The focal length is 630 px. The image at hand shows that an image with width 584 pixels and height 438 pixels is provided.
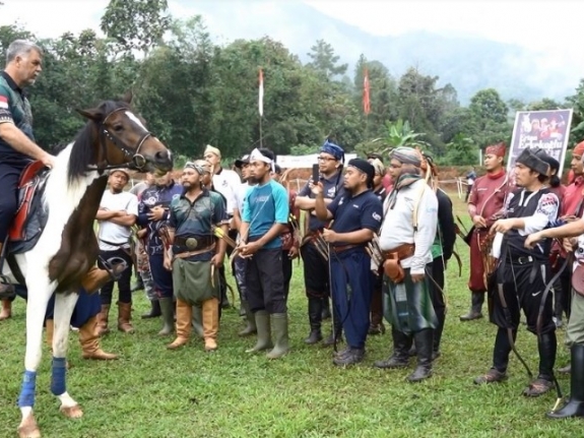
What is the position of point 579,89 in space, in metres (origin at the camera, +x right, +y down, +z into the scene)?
(14.50, -6.51, 31.45)

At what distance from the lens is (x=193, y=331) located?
7.86 meters

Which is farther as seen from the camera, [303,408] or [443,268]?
[443,268]

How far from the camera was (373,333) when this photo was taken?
25.2 feet

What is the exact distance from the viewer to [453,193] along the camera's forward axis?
33.5 meters

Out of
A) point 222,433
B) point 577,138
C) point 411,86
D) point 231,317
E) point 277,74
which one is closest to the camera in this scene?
point 222,433

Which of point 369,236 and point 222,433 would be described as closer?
point 222,433

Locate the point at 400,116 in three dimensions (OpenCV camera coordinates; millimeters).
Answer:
(10550, -9957, 60861)

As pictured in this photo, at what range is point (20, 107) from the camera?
5127 mm

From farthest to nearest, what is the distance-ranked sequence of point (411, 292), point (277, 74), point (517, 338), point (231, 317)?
point (277, 74)
point (231, 317)
point (517, 338)
point (411, 292)

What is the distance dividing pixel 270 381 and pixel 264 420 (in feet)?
3.36

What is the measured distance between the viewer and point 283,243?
721 cm

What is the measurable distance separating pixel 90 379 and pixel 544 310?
4.25m

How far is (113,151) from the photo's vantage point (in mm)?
4837

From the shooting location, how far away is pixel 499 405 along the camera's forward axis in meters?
5.11

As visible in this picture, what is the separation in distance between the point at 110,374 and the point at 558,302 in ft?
15.6

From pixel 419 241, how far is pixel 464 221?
1504 centimetres

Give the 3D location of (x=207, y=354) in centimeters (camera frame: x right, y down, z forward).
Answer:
(-92, 147, 688)

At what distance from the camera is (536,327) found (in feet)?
17.0

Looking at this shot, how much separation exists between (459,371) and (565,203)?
202 centimetres

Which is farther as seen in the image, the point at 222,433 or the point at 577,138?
the point at 577,138

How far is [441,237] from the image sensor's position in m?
6.81

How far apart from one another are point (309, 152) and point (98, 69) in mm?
15789
